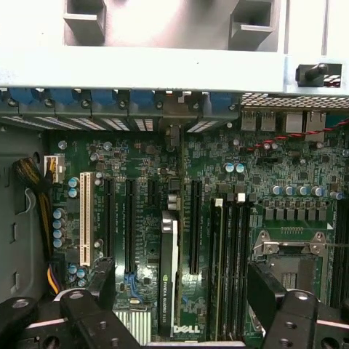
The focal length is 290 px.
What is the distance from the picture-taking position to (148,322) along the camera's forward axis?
0.28m

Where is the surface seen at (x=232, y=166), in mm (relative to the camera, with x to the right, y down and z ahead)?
(54, -7, 268)

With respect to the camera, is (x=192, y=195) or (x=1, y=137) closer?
(x=1, y=137)

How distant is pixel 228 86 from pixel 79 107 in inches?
3.29

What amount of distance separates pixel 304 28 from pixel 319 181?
15.5cm

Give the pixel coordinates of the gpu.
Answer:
(169, 269)

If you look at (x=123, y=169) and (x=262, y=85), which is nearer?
(x=262, y=85)

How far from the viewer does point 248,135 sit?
0.27m

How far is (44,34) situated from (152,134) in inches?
5.73

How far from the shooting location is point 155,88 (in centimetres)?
11.9

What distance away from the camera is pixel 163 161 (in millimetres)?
271

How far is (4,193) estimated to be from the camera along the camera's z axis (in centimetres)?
19.6

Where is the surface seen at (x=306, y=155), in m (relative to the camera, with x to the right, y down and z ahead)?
(0.127, -0.019, 0.280)

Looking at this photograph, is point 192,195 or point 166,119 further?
point 192,195

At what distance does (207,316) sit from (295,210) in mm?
135

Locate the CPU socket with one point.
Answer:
(291, 265)

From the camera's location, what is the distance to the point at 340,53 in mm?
296

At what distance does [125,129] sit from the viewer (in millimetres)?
246

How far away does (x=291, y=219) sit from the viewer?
0.903ft
